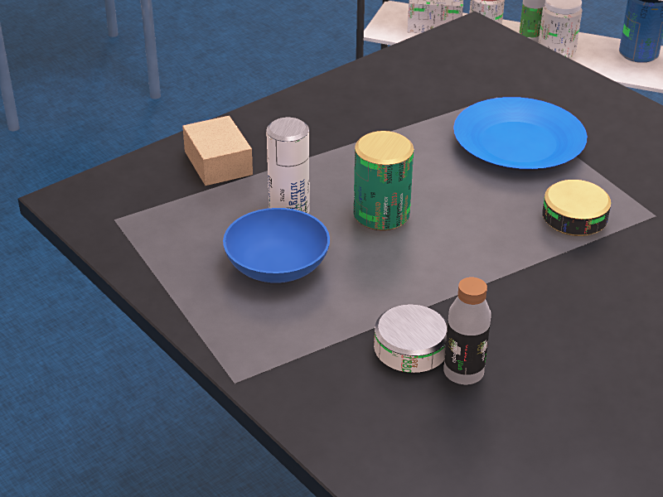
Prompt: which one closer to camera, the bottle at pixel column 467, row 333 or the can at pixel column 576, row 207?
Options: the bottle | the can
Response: the bottle

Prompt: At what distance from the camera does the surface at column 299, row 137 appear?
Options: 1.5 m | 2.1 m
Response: 1.5 m

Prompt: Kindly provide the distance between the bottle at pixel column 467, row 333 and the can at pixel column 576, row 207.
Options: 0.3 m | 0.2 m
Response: 0.3 m

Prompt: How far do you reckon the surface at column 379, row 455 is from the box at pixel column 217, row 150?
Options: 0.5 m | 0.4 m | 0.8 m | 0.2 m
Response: 0.5 m

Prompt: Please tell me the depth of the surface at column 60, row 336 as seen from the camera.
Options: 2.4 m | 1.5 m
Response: 2.4 m

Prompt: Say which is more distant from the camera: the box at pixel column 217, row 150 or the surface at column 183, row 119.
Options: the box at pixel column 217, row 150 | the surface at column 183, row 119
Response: the surface at column 183, row 119

